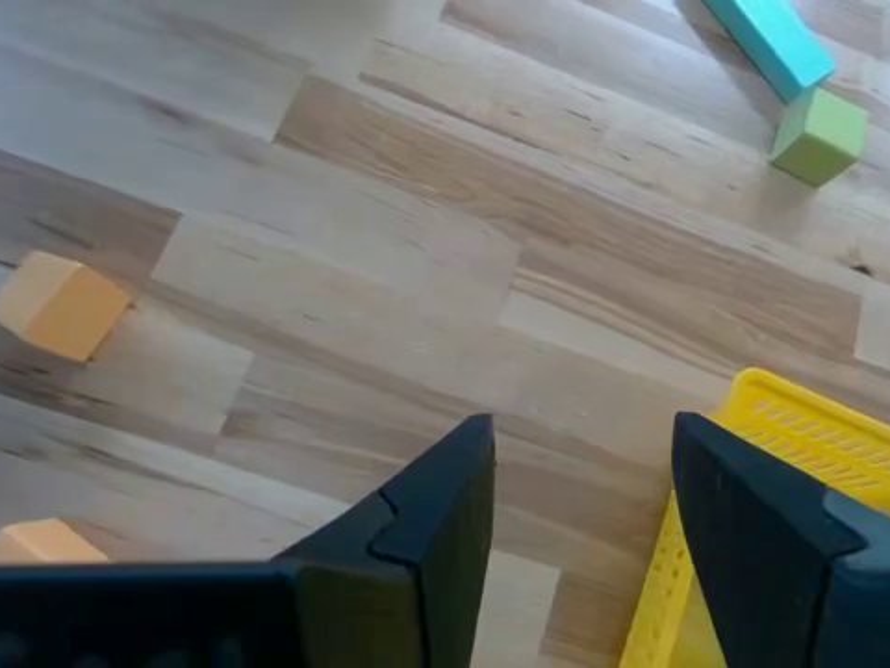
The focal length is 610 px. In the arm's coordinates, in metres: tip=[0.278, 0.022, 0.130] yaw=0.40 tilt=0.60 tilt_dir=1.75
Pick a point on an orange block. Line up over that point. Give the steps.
Orange block: at (60, 305)
Going straight down, the gripper lands at: (505, 458)
Error right in the picture ≈ -0.160 m
Error up in the picture ≈ 0.049 m
Picture right, in the arm's axes = (cos(yaw), sin(yaw)) = (cos(0.40), sin(0.40)) = (0.921, 0.389)
Picture up, in the arm's axes = (-sin(yaw), cos(yaw)) = (-0.389, 0.921)
Move = error right × picture right + error up × picture up = -0.160 × (0.921, 0.389) + 0.049 × (-0.389, 0.921) = (-0.166, -0.017) m
Goal = tip + move = (0.278, 0.022) + (-0.166, -0.017) = (0.112, 0.005) m
Distance to move = √((-0.166)² + (-0.017)²) = 0.167 m
Lined up to begin with (within 0.02 m)? 0.167 ≥ 0.02, so no
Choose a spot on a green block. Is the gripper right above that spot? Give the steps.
Green block: at (826, 121)
Going straight down, the gripper lands at: (505, 458)
Error right in the picture ≈ 0.150 m
Error up in the picture ≈ 0.159 m
Picture right, in the arm's axes = (cos(yaw), sin(yaw)) = (cos(0.40), sin(0.40)) = (0.921, 0.389)
Picture up, in the arm's axes = (-sin(yaw), cos(yaw)) = (-0.389, 0.921)
Move = error right × picture right + error up × picture up = 0.150 × (0.921, 0.389) + 0.159 × (-0.389, 0.921) = (0.076, 0.205) m
Goal = tip + move = (0.278, 0.022) + (0.076, 0.205) = (0.354, 0.227) m
Distance to move = √(0.076² + 0.205²) = 0.219 m
Lined up (within 0.02 m)? 0.219 ≥ 0.02, so no
